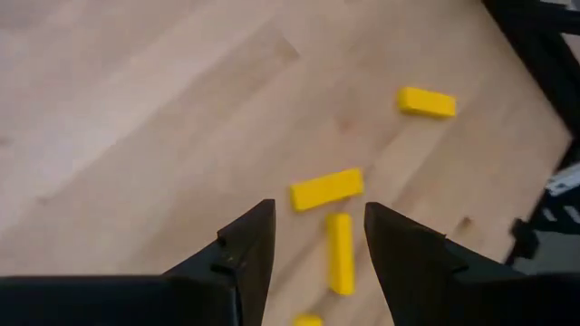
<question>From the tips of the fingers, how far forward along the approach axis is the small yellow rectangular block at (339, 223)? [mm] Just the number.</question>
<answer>149</answer>
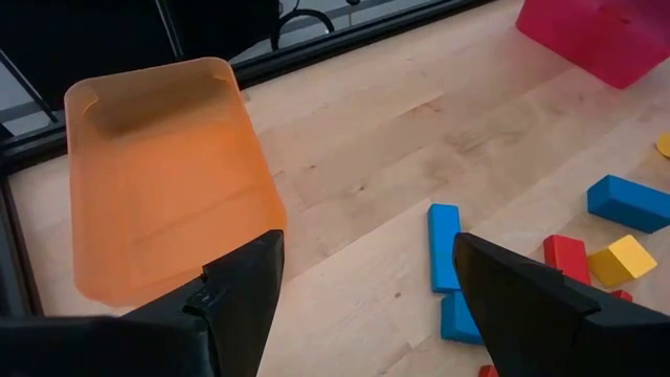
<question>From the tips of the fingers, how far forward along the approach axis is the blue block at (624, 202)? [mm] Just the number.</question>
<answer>190</answer>
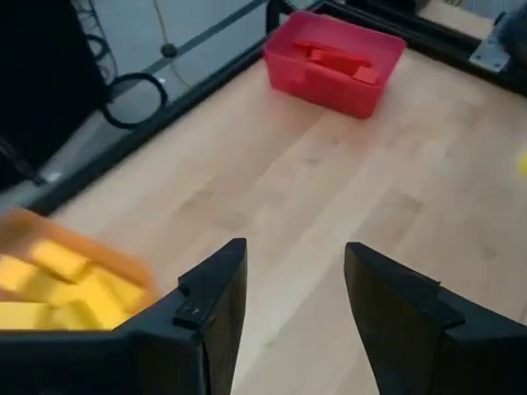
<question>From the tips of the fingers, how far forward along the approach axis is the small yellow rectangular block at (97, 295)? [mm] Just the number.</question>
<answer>195</answer>
